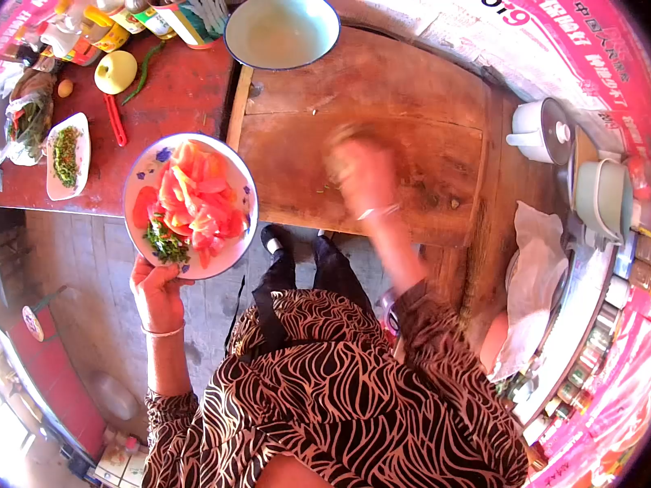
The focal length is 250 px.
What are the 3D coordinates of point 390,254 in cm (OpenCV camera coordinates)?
(9.9, 1.6, 37.7)

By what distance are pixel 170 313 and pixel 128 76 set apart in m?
0.447

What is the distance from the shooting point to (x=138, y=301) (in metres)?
0.244

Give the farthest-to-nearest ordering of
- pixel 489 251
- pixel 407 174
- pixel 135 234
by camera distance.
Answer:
pixel 489 251 > pixel 407 174 > pixel 135 234

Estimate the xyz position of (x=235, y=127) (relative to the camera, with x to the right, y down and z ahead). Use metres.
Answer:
(-0.147, -0.197, 0.370)

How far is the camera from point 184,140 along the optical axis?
0.803ft

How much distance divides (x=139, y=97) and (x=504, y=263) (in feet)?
3.170

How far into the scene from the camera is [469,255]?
0.553m

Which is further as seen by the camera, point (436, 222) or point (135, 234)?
point (436, 222)

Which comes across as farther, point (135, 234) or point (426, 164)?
point (426, 164)

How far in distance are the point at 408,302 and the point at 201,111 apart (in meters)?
0.452

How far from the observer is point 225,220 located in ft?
0.900

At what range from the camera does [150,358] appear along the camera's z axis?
25.4cm

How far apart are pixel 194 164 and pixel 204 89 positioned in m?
0.198

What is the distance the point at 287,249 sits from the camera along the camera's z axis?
1117 mm

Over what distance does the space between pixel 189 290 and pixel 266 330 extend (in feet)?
3.816

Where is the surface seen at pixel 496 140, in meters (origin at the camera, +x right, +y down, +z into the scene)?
(0.438, -0.259, 0.491)

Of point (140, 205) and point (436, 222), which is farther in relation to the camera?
point (436, 222)

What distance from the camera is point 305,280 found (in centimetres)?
123.7

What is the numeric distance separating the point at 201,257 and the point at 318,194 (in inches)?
8.50

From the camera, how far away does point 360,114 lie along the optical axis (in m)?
0.389

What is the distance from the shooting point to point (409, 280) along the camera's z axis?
1.229ft

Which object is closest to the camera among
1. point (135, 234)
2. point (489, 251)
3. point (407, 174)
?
point (135, 234)
